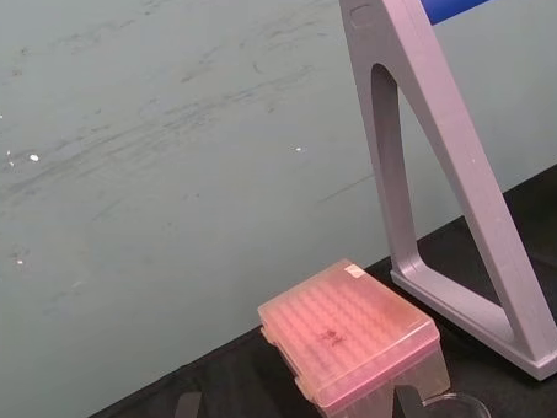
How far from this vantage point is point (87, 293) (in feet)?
2.23

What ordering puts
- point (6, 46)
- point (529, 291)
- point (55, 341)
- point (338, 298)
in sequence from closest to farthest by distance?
point (529, 291)
point (338, 298)
point (6, 46)
point (55, 341)

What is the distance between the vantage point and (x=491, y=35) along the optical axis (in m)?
0.74

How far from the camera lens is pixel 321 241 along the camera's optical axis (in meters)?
0.76

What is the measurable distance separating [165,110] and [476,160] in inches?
18.62

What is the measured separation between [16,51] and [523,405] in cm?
62.0

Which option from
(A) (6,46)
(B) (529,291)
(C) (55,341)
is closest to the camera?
(B) (529,291)

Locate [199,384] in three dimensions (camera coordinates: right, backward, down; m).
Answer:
(-0.066, -0.404, 0.147)

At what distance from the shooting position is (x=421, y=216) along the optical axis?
2.592ft

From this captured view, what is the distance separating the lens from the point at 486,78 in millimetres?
762

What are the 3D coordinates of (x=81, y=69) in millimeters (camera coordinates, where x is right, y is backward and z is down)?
(-242, -604, -172)

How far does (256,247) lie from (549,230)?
43.2 cm

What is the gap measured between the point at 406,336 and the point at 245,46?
495mm

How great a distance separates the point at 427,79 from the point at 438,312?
172mm

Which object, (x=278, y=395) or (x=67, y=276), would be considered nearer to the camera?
(x=278, y=395)

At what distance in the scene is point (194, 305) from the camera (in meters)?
0.73

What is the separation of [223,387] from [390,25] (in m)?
0.29

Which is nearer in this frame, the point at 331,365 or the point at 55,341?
the point at 331,365

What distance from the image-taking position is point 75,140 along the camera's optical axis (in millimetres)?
622

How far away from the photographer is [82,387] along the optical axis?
713 millimetres

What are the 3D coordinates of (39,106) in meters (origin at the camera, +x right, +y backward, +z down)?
(-0.292, -0.601, -0.126)

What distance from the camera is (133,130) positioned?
0.64 meters

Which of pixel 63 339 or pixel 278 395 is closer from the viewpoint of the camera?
pixel 278 395
